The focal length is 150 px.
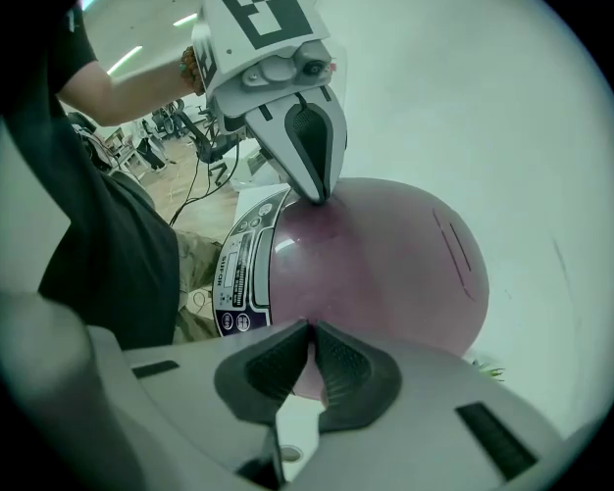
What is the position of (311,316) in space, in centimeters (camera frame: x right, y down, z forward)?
(0.4, 6.1, 12.1)

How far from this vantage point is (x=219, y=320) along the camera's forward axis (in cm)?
13.4

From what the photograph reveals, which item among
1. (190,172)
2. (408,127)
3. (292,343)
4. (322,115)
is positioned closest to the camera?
(292,343)

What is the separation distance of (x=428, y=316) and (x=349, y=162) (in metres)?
1.049

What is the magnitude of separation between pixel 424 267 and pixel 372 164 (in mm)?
712

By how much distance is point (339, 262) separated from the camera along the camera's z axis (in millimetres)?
127

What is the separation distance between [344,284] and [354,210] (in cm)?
8.1

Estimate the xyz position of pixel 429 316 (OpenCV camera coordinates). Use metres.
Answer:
(0.114, 0.067, 0.107)

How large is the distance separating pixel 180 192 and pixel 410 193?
269.1 centimetres

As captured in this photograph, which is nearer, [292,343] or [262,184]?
[292,343]

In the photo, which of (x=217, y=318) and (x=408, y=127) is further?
(x=408, y=127)

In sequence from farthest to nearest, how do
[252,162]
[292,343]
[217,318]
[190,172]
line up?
[190,172] → [252,162] → [217,318] → [292,343]

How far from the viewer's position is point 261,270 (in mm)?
139

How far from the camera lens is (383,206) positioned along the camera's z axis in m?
0.152

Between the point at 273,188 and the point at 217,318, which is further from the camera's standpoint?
the point at 273,188

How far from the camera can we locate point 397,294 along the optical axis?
11.5 centimetres

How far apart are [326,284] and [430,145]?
19.88 inches

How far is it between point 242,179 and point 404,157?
143.3cm

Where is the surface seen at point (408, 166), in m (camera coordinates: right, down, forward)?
(0.352, -0.278, 0.416)

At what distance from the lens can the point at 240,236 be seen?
17.4 cm

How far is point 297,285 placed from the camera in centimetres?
12.4

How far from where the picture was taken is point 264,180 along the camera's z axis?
1409mm

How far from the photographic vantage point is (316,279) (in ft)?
0.403
